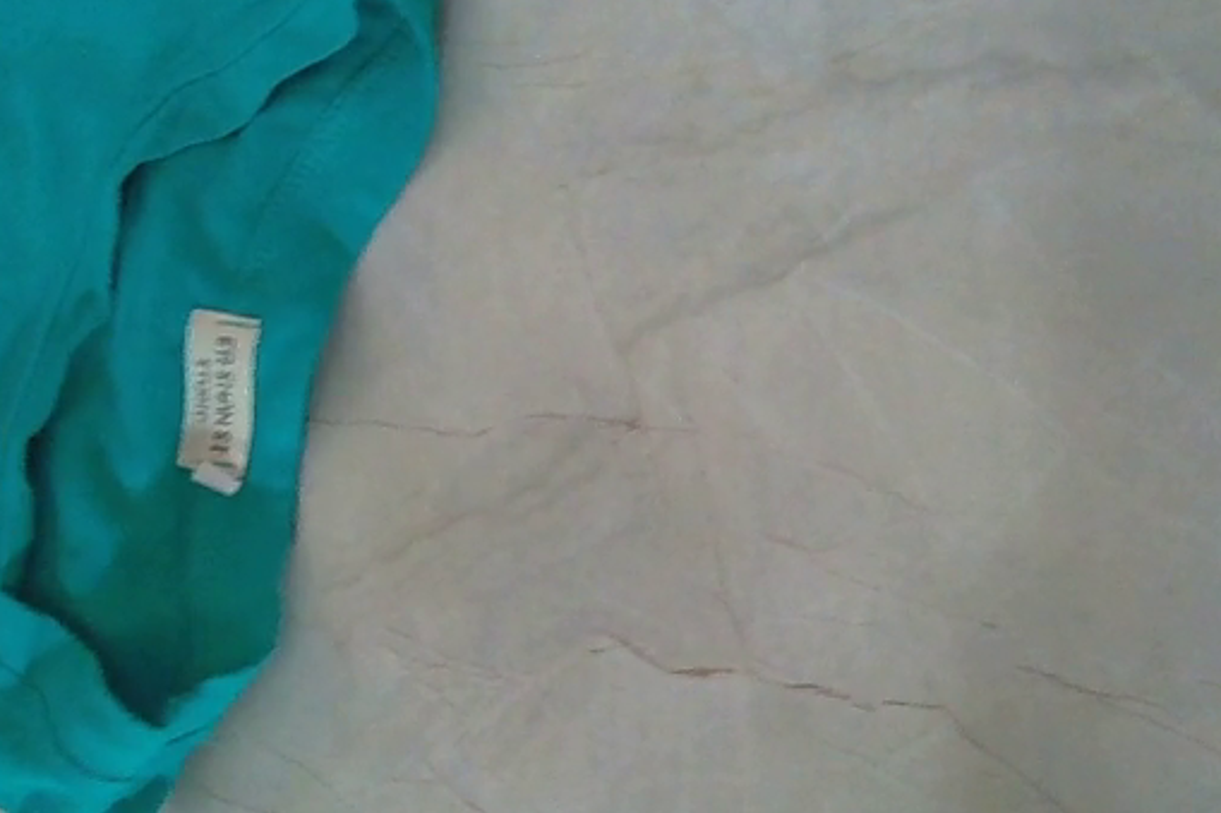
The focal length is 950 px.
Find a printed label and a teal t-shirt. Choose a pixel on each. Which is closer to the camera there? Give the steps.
Printed label: at (219, 339), depth ≈ 22.1 cm
Teal t-shirt: at (92, 195), depth ≈ 24.8 cm
Comparison: 22.1 < 24.8
Answer: printed label
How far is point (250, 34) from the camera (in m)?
0.234
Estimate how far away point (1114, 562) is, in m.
0.162
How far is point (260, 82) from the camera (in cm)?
23.1
